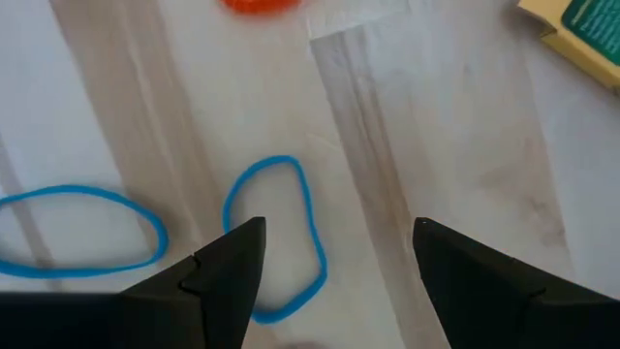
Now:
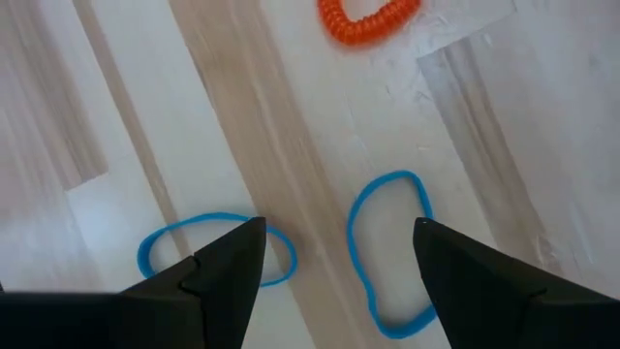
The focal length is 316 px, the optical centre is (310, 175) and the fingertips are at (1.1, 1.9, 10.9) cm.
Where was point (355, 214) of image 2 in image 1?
[234, 197]
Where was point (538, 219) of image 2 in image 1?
[409, 214]
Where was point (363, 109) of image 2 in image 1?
[251, 86]
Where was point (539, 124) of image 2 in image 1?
[419, 123]
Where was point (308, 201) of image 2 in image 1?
[184, 180]
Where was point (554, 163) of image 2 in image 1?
[429, 162]
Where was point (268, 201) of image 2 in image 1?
[139, 177]
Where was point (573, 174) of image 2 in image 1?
[443, 174]
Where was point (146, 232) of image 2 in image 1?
out of view
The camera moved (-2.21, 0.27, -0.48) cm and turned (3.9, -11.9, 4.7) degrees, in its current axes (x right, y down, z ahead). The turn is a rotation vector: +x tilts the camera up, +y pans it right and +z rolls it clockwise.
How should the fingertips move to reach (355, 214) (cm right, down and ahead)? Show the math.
In image 1: (234, 197)
Lens distortion: small
Without the rotation = (234, 197) rotated by (-3.9, 11.9, -4.7) degrees = (304, 221)
Parallax in x = 304 − 355 = -51 px
Pixels from centre = 304 − 310 = -6 px
Depth = (focal length × move right − pixels from centre × move ahead) ÷ parallax = (316 × (-2.21) − (-6) × (-0.48)) ÷ (-51) = (-698.36 − 2.88) ÷ (-51) = -701.24 ÷ (-51) = 13.7 cm
Right of the camera = (x − centre x) × depth ÷ focal length = (355 − 310) × 13.7 ÷ 316 = 2.0 cm
Down from the camera = (y − centre y) × depth ÷ focal length = (214 − 175) × 13.7 ÷ 316 = 1.7 cm
From the fingertips = (right, down, depth) − fingertips = (2.0, 1.7, 13.7) − (1.1, 1.9, 10.9) = (0.9, -0.2, 2.8) cm
If I closed now, would that point be between the fingertips? no
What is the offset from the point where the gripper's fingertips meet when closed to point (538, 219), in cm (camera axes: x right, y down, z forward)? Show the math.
In image 1: (409, 214)
Lens distortion: small
Without the rotation = (409, 214) rotated by (-3.9, 11.9, -4.7) degrees = (493, 229)
Parallax in x = 493 − 538 = -45 px
Pixels from centre = 493 − 310 = 183 px
Depth = (focal length × move right − pixels from centre × move ahead) ÷ parallax = (316 × (-2.21) − 183 × (-0.48)) ÷ (-45) = (-698.36 − (-87.84)) ÷ (-45) = -610.52 ÷ (-45) = 13.6 cm
Right of the camera = (x − centre x) × depth ÷ focal length = (538 − 310) × 13.6 ÷ 316 = 9.8 cm
Down from the camera = (y − centre y) × depth ÷ focal length = (219 − 175) × 13.6 ÷ 316 = 1.9 cm
From the fingertips = (right, down, depth) − fingertips = (9.8, 1.9, 13.6) − (1.1, 1.9, 10.9) = (8.7, 0.0, 2.7) cm
If I closed now, would that point be between the fingertips? no
